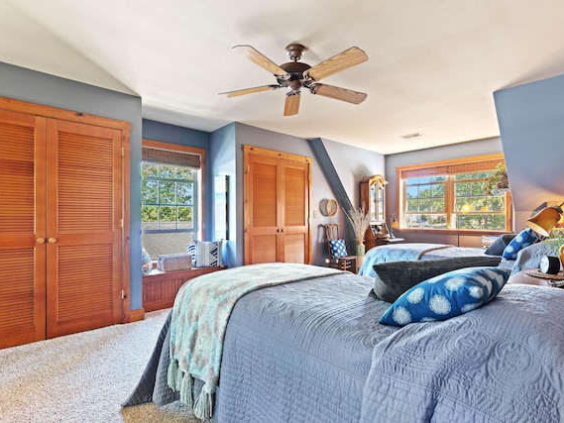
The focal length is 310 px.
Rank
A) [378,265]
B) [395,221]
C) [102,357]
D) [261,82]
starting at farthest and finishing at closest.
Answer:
1. [395,221]
2. [261,82]
3. [102,357]
4. [378,265]

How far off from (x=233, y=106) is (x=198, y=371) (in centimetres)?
307

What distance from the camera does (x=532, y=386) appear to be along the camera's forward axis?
0.72m

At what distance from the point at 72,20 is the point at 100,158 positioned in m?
1.27

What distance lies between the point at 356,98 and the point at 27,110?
296 cm

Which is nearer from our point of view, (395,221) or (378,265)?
(378,265)

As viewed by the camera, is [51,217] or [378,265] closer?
[378,265]

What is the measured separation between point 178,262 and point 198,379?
2.65 m

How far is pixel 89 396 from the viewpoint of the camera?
2.04 m

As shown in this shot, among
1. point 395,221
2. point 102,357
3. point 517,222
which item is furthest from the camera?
point 395,221

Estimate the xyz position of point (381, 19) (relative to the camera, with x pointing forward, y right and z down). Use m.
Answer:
(2.12, 0.68, -1.32)

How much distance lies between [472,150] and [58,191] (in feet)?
19.8

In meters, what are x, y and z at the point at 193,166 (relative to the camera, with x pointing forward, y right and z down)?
(4.87, -1.37, -0.69)

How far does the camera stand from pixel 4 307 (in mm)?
2764

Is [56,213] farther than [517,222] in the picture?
No

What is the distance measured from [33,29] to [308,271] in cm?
297

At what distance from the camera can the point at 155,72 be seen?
3026 mm

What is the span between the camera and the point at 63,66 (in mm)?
2951

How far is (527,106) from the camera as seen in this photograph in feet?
10.6

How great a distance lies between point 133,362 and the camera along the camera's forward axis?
2.52 m

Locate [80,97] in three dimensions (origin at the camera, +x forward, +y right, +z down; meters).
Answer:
(3.17, -2.01, -1.14)

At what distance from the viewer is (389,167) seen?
21.7 feet

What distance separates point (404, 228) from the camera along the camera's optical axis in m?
6.39
